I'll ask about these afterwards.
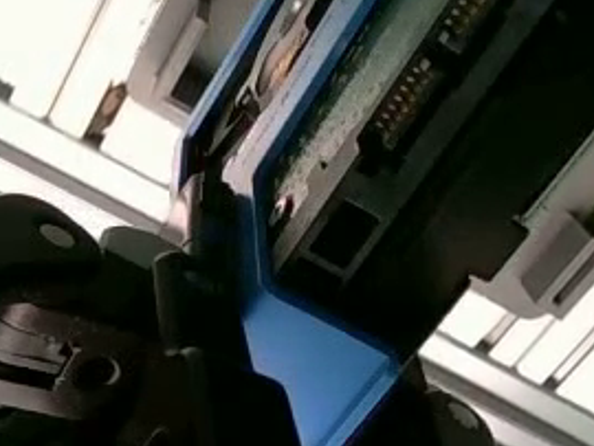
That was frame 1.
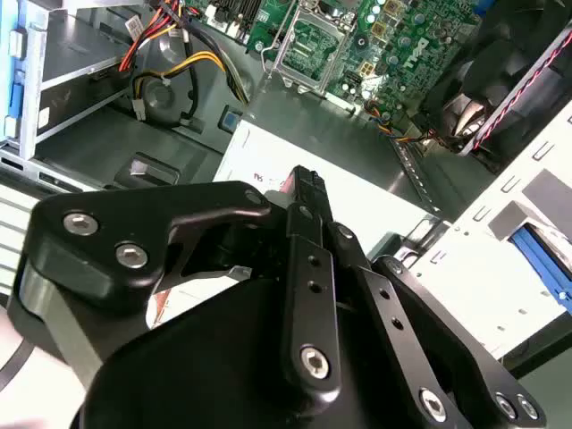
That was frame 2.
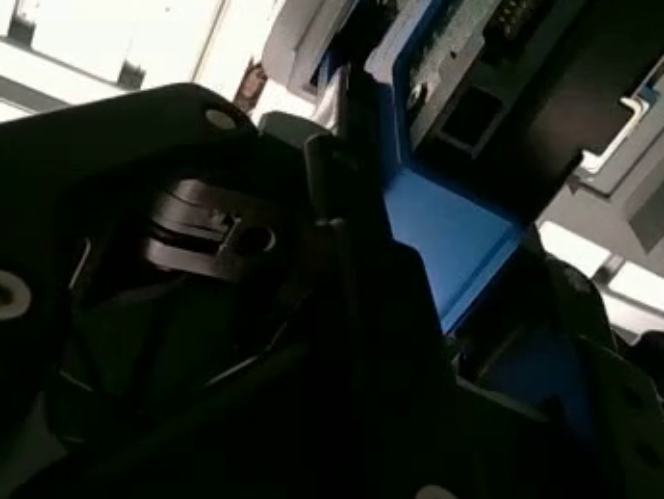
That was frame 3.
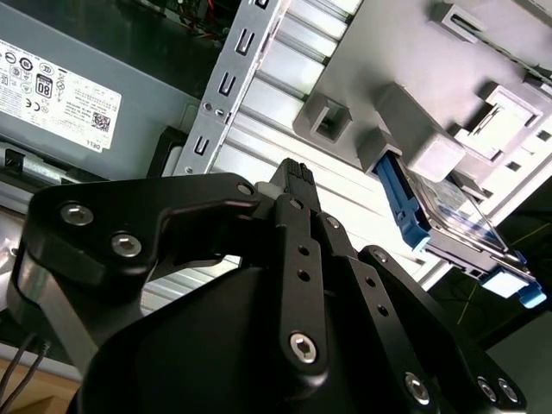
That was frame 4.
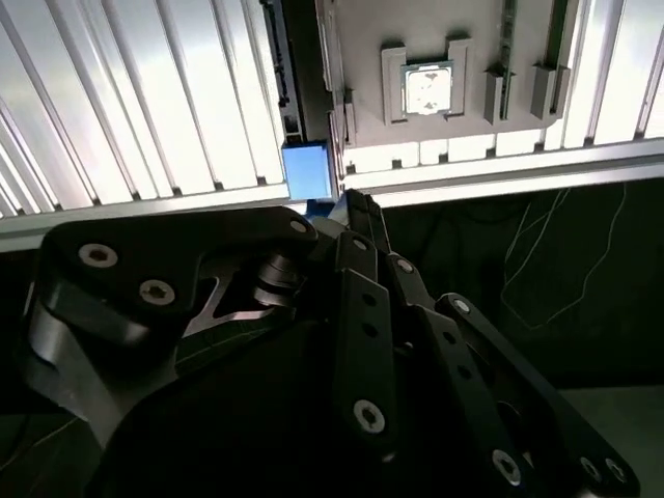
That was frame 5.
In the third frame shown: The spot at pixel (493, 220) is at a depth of 11.0 centimetres.
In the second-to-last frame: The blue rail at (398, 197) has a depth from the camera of 27.7 centimetres.
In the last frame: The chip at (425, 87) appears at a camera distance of 30.0 centimetres.
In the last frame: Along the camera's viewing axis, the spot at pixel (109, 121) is 34.0 centimetres out.
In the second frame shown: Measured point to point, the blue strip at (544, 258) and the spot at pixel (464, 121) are 18.9 centimetres apart.
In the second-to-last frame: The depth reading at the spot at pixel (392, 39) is 30.6 centimetres.
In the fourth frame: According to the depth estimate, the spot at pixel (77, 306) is 6.6 centimetres from the camera.
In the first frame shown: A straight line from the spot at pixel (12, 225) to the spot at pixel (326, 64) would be 6.7 centimetres long.
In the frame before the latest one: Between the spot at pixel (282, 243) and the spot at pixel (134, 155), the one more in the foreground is the spot at pixel (282, 243).
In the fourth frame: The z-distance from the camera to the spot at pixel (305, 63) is 32.7 centimetres.
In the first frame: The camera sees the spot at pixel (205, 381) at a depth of 9.2 centimetres.
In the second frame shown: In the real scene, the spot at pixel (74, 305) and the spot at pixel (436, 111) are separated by 25.7 centimetres, point to point.
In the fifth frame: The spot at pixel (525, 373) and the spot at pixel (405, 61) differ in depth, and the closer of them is the spot at pixel (525, 373).
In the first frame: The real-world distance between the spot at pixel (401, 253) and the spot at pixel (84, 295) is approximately 4.6 centimetres.
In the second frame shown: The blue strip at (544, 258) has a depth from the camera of 32.4 centimetres.
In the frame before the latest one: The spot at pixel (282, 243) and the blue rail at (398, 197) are 20.9 centimetres apart.
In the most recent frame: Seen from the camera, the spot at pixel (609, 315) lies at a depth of 154.9 centimetres.
